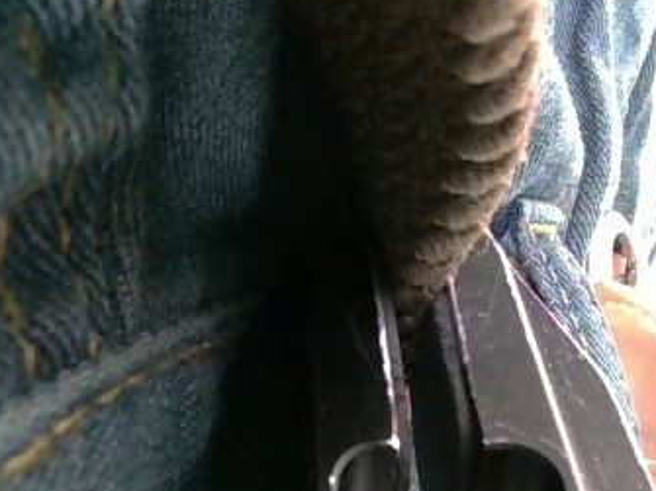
Q: What is the depth value of point (502,323)?
[a] 6.8 cm [b] 4.0 cm [c] 11.6 cm
A: a
Q: Estimate the distance from the camera to point (167,94).
[a] 3.4 cm [b] 6.2 cm
A: b
Q: Does point (410,161) fall at a range of less than 5 cm from the camera?
[a] No [b] Yes
A: a
Q: Find the depth of point (519,135).
[a] 9.4 cm [b] 4.4 cm [c] 6.5 cm
A: c
Q: Checking: how far is point (257,36) from my camera right now?
[a] 3.4 cm [b] 6.7 cm
A: b
Q: Find the distance between point (196,378) and the camera.
[a] 27.5 cm [b] 7.5 cm [c] 14.3 cm
A: b
